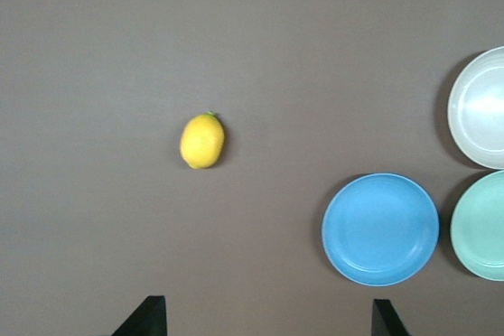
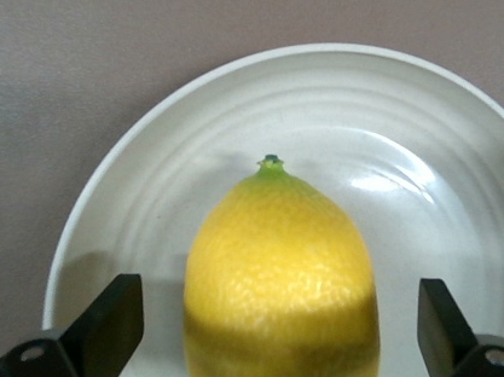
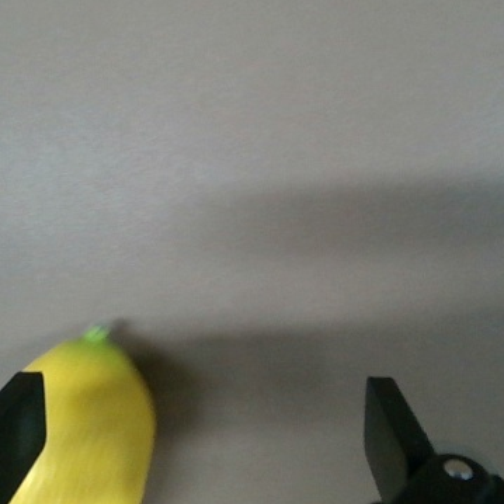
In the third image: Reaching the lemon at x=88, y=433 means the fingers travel 0.04 m to the left, 0.02 m down and 0.02 m forward.
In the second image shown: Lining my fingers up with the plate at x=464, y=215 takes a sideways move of 0.07 m to the right.
